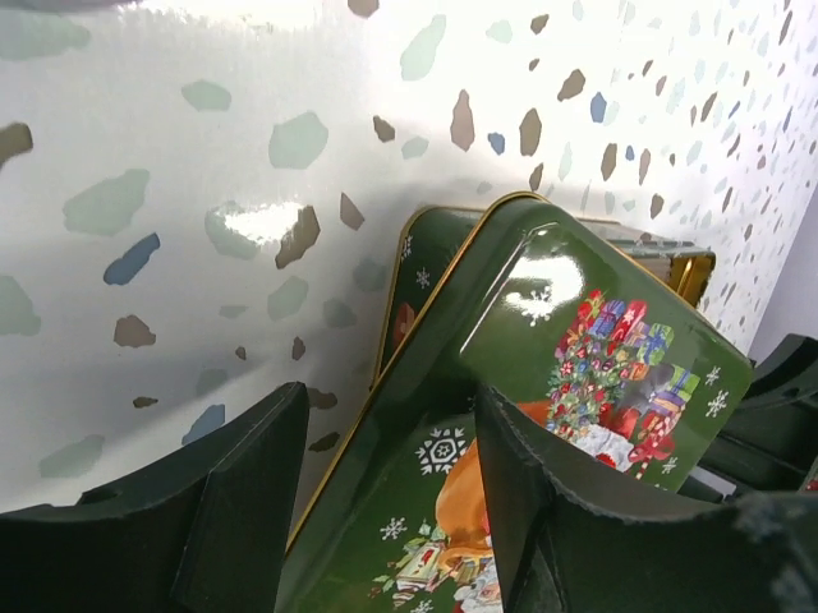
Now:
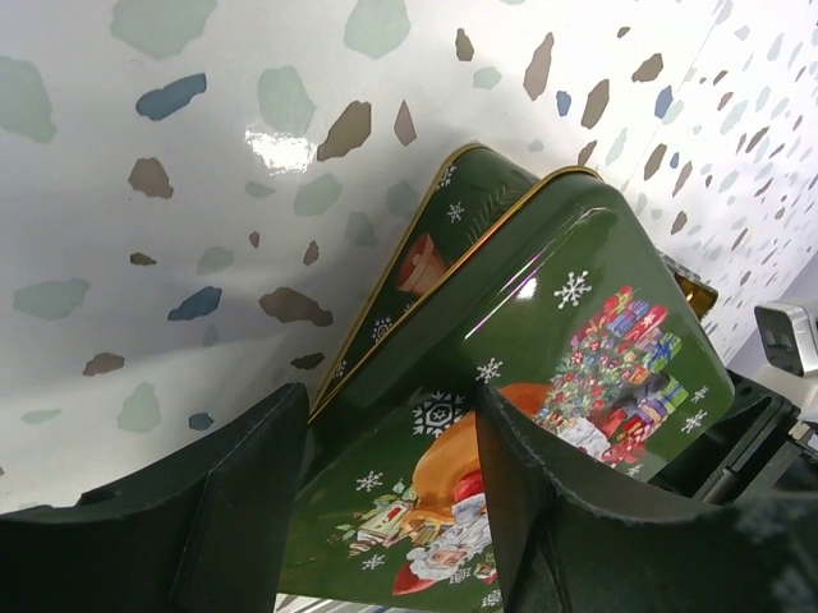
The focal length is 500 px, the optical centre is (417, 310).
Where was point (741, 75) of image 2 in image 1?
[669, 58]
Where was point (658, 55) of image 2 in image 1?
[577, 71]
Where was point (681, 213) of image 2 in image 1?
[655, 197]
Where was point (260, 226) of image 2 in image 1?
[242, 340]
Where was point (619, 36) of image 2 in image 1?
[531, 69]
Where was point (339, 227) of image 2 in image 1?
[317, 318]
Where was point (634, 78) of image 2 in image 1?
[560, 98]
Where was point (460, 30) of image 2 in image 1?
[376, 117]
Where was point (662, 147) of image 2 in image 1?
[612, 146]
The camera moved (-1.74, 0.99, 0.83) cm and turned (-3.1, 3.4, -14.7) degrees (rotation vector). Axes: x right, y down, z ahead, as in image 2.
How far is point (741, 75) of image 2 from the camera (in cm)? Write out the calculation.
In image 1: (669, 58)
Lens distortion: small
With the camera's turn undone = (669, 58) rotated by (3.1, -3.4, 14.7) degrees = (697, 101)
Shift in x = 697 − 741 = -44 px
Pixels from centre = 697 − 417 = 280 px
Depth = (focal length × move right − pixels from centre × move ahead) ÷ shift = (500 × (-1.74) − 280 × 0.83) ÷ (-44) = (-870 − 232.4) ÷ (-44) = -1102.4 ÷ (-44) = 25.1 cm
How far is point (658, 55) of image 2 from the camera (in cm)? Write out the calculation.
In image 1: (577, 71)
Lens distortion: small
With the camera's turn undone = (577, 71) rotated by (3.1, -3.4, 14.7) degrees = (607, 88)
Shift in x = 607 − 658 = -51 px
Pixels from centre = 607 − 417 = 190 px
Depth = (focal length × move right − pixels from centre × move ahead) ÷ shift = (500 × (-1.74) − 190 × 0.83) ÷ (-51) = (-870 − 157.7) ÷ (-51) = -1027.7 ÷ (-51) = 20.2 cm
